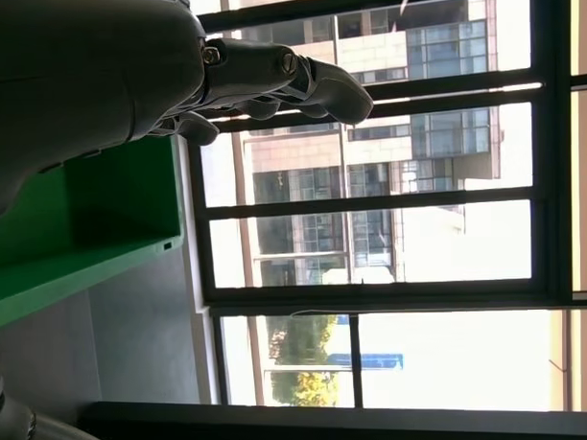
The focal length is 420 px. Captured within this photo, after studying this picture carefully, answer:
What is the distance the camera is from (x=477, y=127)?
2363 mm

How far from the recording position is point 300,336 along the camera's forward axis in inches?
103.88

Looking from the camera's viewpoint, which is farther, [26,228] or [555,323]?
[555,323]

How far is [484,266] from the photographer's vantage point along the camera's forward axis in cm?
241.8

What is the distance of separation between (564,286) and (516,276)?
22.4 centimetres

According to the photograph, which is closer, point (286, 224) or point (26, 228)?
point (26, 228)

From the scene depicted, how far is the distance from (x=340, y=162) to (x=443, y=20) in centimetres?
94.4

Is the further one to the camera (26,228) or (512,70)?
(512,70)

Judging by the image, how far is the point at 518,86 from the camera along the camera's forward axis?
2300 millimetres

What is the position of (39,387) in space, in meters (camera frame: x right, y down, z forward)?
(-0.234, 0.155, 0.356)

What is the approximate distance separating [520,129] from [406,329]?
128.2cm

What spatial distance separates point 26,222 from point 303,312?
2.222 metres

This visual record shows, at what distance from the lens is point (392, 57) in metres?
2.408

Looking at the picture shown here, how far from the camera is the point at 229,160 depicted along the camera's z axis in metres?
2.679

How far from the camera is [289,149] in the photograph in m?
2.596

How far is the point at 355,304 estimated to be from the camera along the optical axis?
249.5 centimetres

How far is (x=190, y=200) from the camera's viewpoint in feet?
8.788

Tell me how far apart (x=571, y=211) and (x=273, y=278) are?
5.506 feet

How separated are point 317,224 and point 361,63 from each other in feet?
3.220

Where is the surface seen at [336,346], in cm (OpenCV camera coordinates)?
(26.0, 79.2, 259.8)

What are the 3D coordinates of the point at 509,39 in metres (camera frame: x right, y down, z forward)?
(1.142, -0.959, 2.286)
